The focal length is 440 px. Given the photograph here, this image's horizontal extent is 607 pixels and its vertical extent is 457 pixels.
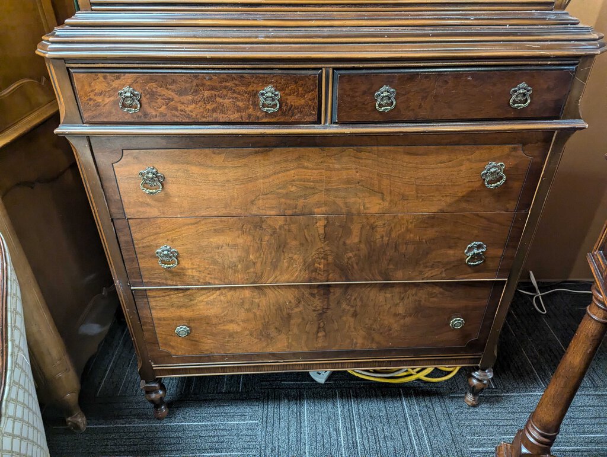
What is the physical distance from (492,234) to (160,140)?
2.90ft

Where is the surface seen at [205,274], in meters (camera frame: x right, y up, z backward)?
(-0.27, -0.13, -1.21)

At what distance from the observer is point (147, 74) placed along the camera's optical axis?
3.09ft

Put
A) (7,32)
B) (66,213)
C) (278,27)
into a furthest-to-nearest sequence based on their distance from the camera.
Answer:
(66,213) → (7,32) → (278,27)

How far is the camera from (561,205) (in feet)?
6.02

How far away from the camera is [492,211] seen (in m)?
1.15

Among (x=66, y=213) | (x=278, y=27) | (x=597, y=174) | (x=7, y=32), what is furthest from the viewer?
(x=597, y=174)

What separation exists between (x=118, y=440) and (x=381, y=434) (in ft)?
2.80

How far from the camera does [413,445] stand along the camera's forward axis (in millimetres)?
1399

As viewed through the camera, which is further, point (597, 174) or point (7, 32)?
point (597, 174)

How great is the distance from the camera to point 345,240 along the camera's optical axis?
1179mm

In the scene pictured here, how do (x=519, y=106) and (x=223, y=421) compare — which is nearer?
(x=519, y=106)

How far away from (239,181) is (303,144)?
0.18 meters

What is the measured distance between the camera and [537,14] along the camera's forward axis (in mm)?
1023

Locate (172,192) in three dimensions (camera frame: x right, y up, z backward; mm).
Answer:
(-322, 89, -1086)

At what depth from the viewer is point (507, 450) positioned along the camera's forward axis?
1.32 metres

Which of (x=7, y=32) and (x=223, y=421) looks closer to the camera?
(x=7, y=32)

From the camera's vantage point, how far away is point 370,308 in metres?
1.31

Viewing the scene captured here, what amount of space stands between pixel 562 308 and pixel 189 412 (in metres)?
1.58

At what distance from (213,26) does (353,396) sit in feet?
4.09

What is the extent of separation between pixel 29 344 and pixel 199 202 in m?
0.65

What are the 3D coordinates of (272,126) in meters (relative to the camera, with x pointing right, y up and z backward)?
(-0.07, 0.23, -1.01)

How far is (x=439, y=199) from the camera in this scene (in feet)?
3.70
